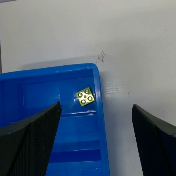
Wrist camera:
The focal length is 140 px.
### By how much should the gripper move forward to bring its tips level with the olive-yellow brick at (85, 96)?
~10.0 centimetres

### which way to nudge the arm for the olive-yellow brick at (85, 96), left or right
left

